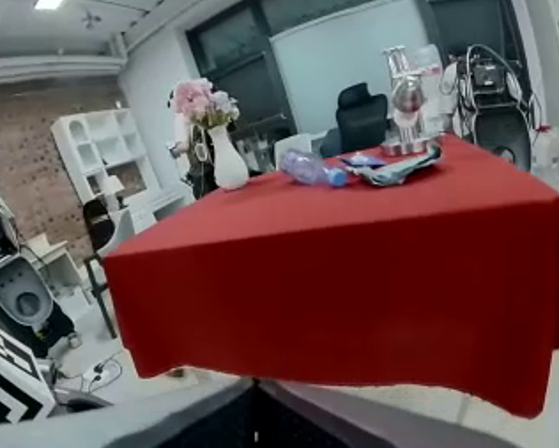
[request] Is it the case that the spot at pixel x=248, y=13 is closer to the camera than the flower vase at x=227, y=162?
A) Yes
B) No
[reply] B) No
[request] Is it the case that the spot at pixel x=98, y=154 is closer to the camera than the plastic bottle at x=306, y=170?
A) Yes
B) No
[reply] B) No
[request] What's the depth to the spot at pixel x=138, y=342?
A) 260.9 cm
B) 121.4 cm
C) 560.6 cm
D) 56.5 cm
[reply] D) 56.5 cm
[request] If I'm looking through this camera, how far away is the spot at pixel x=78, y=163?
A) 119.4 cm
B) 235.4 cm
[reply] B) 235.4 cm
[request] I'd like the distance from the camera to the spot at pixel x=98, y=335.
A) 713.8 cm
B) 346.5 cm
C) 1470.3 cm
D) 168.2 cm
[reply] D) 168.2 cm
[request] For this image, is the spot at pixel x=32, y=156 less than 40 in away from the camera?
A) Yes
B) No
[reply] B) No
